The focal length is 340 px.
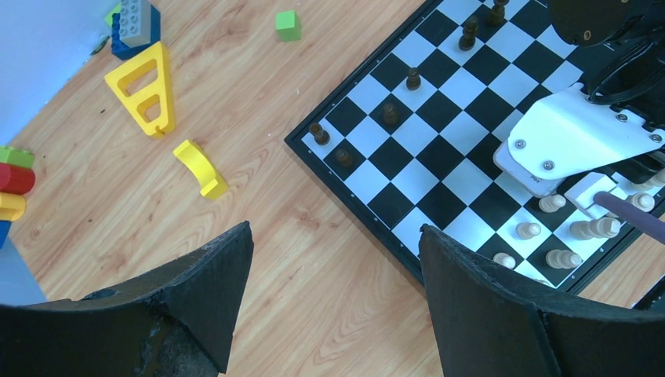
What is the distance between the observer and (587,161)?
186 millimetres

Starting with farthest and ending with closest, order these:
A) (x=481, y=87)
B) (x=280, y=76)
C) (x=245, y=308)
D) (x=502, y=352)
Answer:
(x=280, y=76) > (x=245, y=308) > (x=481, y=87) > (x=502, y=352)

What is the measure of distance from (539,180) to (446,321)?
0.137 m

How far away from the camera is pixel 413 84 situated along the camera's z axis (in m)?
0.364

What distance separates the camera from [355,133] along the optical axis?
37.5 centimetres

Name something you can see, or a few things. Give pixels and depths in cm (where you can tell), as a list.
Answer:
- purple cable (631,212)
- wooden table (259,157): 41.7 cm

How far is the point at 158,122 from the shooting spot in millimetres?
437

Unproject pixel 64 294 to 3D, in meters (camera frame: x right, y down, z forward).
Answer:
(-0.358, 0.135, 0.438)

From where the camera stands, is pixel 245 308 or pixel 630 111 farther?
pixel 245 308

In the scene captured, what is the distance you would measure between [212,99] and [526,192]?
0.388 metres

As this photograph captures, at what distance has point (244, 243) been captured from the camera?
0.133 metres

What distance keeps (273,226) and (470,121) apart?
0.246 meters

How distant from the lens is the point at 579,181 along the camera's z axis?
20.1cm

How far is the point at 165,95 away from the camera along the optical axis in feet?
1.456

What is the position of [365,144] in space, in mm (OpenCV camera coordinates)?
(29, -52, 370)

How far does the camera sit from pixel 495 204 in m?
0.331

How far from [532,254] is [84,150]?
0.577 meters

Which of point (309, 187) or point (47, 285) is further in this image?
point (47, 285)
